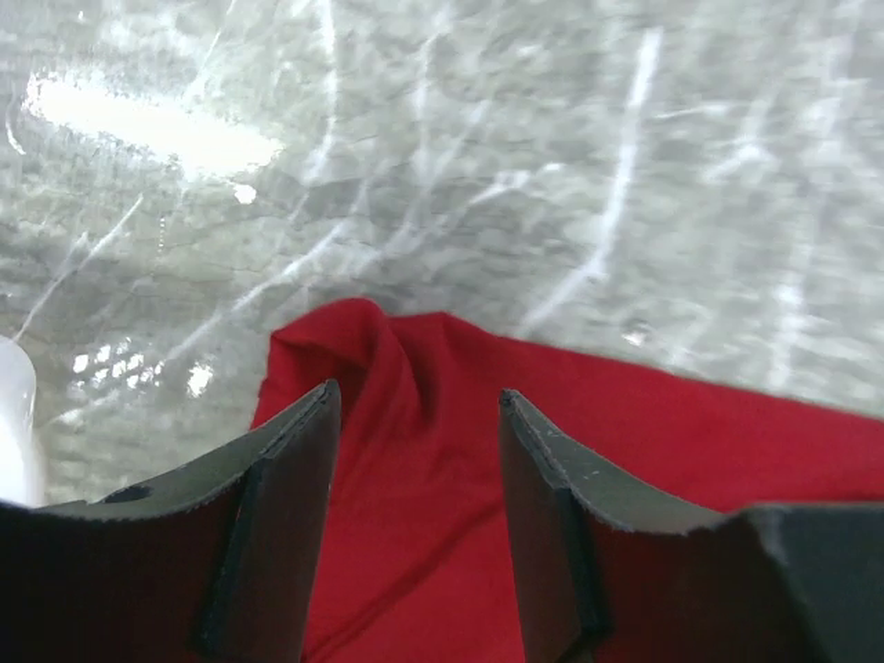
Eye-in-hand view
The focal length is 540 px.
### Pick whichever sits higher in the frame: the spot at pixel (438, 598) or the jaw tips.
The jaw tips.

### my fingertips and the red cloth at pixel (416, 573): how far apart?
Around 5.0 in.

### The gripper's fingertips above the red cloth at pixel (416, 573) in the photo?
Yes.

